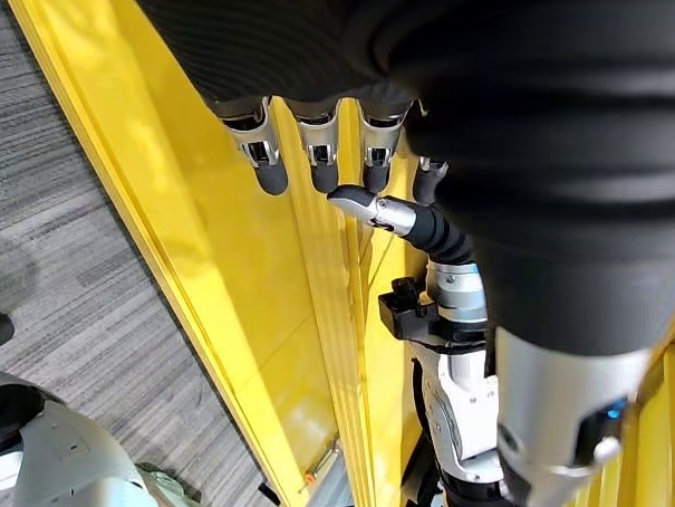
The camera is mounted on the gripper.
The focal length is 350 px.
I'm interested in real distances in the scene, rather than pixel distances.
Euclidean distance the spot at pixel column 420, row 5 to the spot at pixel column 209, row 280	0.707 m
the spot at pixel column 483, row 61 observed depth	0.048 m
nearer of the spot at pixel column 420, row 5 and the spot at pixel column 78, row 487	The spot at pixel column 420, row 5
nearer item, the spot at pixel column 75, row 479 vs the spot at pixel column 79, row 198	The spot at pixel column 75, row 479
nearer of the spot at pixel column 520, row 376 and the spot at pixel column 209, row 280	The spot at pixel column 520, row 376
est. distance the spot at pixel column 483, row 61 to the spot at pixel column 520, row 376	0.058 m
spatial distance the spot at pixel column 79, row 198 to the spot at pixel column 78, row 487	0.554 m
